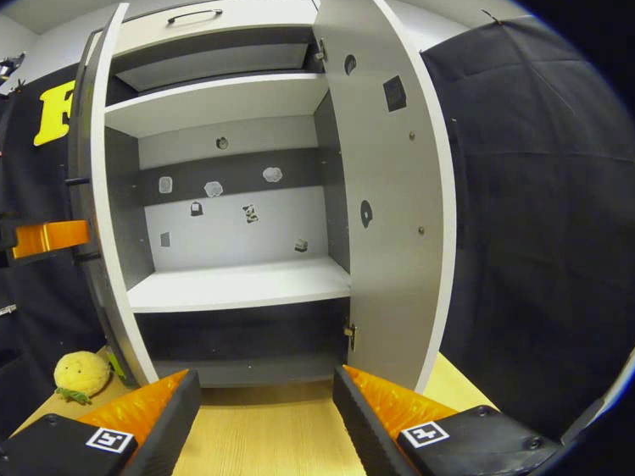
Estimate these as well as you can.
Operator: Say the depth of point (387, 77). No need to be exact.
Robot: 24 centimetres
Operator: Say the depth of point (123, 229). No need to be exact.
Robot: 52 centimetres
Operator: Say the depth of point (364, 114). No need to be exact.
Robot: 32 centimetres
